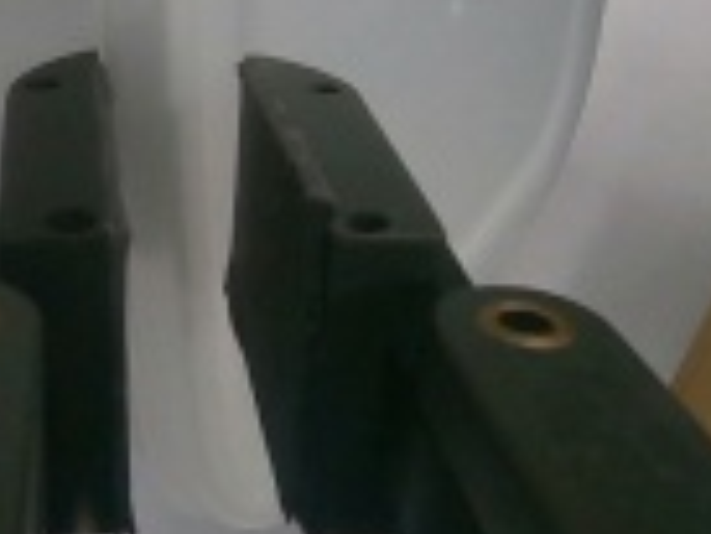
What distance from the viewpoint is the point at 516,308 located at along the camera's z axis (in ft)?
0.266

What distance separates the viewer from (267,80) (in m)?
0.107

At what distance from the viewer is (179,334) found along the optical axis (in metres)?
0.131

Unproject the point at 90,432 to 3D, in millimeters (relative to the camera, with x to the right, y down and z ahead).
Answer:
(-20, 12, 83)

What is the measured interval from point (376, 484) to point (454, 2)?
11.4 cm

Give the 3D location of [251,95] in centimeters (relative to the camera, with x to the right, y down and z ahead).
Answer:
(-1.0, -1.6, 10.5)

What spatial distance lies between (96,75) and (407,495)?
5.2 cm

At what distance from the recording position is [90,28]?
0.403ft

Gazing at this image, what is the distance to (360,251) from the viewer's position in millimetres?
83

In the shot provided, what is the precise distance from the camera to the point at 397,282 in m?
0.085

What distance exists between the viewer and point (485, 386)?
73 millimetres

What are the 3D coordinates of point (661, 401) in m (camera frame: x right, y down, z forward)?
(0.018, 0.008, 0.074)

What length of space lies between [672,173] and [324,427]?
1.020 feet

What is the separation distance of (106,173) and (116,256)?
0.035 ft

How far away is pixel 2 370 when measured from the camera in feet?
0.221

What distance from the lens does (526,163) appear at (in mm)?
220

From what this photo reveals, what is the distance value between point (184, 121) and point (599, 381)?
0.057 metres
